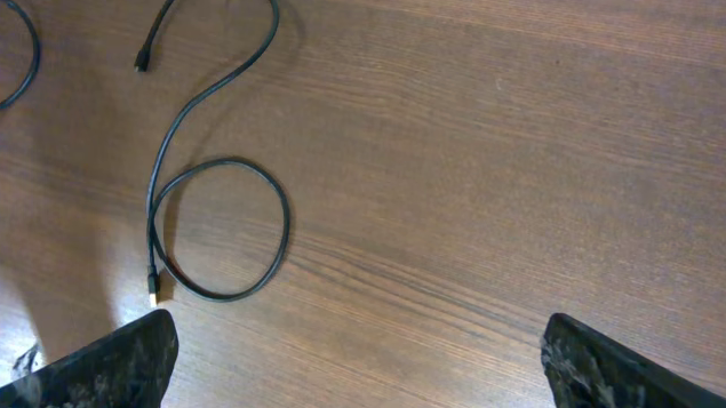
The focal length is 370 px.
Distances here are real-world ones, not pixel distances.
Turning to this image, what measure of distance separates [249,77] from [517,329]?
35.2cm

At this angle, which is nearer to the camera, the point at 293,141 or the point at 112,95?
the point at 293,141

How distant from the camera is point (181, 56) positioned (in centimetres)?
39.8

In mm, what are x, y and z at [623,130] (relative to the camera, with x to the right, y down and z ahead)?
(225, -63, 320)

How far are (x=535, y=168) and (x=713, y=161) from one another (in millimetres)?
139

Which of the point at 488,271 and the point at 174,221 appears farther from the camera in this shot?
the point at 174,221

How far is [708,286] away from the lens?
299 mm

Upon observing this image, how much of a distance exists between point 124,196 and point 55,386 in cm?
39.4

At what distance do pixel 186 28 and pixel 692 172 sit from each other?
50.3 centimetres

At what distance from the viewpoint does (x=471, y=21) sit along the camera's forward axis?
0.350m

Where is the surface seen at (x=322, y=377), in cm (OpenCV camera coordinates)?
(-3.7, 16.1, 34.2)

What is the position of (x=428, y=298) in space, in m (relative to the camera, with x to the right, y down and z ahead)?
(0.058, 0.085, 0.333)

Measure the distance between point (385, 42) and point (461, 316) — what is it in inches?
10.49

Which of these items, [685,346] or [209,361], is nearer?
[685,346]

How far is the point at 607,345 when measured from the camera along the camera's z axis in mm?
74

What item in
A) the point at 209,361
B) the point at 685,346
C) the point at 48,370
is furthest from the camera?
the point at 209,361

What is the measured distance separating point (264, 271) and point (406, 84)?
22.7cm

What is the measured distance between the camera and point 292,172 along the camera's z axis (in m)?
0.365

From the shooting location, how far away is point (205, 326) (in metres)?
0.365

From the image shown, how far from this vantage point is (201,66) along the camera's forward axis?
15.45 inches

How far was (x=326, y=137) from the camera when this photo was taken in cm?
36.2

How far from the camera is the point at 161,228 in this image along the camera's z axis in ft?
1.253

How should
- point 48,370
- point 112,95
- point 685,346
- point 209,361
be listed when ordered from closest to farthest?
1. point 48,370
2. point 685,346
3. point 209,361
4. point 112,95
